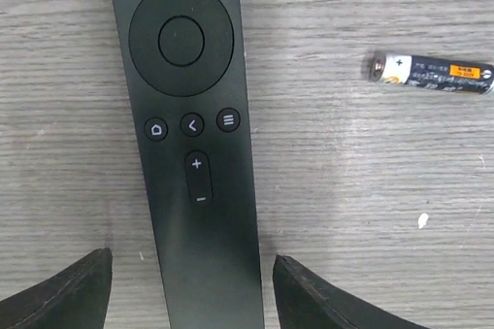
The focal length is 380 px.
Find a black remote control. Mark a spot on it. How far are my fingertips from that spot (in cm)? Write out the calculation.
Where the fingertips would meet: pixel (191, 263), depth ≈ 14.9 cm
Black remote control: pixel (181, 30), depth ≈ 11.3 cm
Forward = object depth - fingertip depth = 11.3 - 14.9 = -3.6 cm
Right of the fingertips ≈ -0.2 cm
Down from the fingertips ≈ -7.4 cm
Total distance = sqrt(forward^2 + right^2 + down^2) = sqrt((-3.6)^2 + (-0.2)^2 + (-7.4)^2) = 8.2 cm
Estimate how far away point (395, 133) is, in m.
0.14
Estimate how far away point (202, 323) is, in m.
0.15
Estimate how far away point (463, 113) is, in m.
0.14
